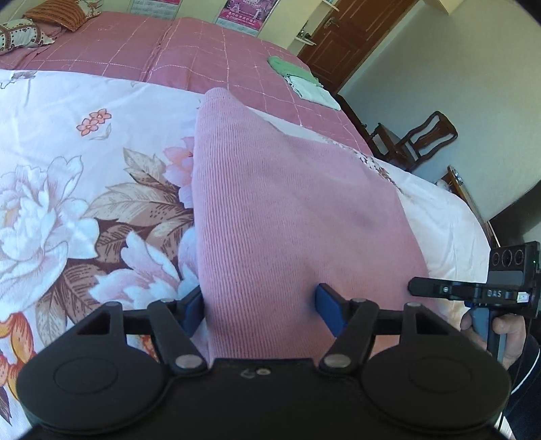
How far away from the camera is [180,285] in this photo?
14.4 centimetres

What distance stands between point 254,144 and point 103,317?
0.143 m

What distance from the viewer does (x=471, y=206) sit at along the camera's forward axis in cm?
146.1

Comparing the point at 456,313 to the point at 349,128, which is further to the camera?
the point at 349,128

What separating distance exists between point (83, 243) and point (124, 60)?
0.970m

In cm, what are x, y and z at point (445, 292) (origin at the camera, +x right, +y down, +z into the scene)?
(17.1, 5.8, 18.8)

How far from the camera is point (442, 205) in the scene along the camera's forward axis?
0.485m

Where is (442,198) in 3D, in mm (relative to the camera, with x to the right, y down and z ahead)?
(442, -80, 511)

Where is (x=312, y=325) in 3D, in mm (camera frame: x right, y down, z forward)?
(26, 51, 128)

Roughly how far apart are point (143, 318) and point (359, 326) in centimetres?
8.0

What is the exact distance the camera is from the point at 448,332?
66 millimetres

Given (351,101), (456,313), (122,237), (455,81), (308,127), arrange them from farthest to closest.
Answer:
(351,101)
(455,81)
(308,127)
(456,313)
(122,237)

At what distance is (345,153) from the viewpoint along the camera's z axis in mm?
254

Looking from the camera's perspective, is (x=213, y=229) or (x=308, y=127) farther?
(x=308, y=127)

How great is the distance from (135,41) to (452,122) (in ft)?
8.284

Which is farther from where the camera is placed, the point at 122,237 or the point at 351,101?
the point at 351,101

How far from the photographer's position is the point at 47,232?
0.113 meters

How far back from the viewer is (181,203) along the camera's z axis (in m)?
0.171

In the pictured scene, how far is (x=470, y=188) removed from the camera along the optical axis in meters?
1.617

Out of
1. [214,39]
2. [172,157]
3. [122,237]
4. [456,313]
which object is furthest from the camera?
[214,39]

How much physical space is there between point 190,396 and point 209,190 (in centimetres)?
11.2

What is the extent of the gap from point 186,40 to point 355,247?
1.221 m

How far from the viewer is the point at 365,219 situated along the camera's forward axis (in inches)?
8.19
